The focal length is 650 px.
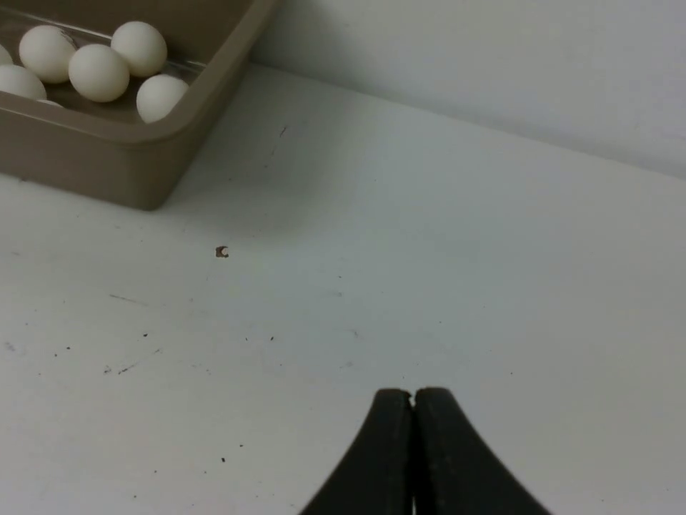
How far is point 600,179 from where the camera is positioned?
1.739 ft

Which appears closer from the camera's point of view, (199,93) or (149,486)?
(149,486)

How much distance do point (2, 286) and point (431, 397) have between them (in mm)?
351

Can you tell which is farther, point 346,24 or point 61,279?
point 346,24

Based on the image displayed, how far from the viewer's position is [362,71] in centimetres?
54.9

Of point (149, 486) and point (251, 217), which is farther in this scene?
point (251, 217)

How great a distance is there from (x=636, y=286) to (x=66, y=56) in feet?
1.437

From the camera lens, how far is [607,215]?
1.642ft

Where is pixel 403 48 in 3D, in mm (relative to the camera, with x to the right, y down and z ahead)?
(49, -167, 521)

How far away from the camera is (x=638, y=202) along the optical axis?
51.7 centimetres

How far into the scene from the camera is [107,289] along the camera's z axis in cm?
39.8

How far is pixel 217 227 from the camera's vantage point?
440mm

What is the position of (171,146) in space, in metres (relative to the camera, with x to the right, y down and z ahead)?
(-0.099, -0.064, 0.387)

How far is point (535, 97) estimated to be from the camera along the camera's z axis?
1.726 feet

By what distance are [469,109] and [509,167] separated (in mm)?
66

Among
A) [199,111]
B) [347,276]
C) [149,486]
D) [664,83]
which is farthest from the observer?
[664,83]

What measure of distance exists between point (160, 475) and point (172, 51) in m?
0.333

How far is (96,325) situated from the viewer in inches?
14.99

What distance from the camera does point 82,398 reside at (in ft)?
1.153

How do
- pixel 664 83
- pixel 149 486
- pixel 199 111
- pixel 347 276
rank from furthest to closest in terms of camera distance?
pixel 664 83 > pixel 347 276 > pixel 199 111 > pixel 149 486

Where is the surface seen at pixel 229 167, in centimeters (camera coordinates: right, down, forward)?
(-8.1, -6.5, 47.8)

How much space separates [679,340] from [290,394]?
26.7 centimetres

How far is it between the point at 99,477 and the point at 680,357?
0.357m
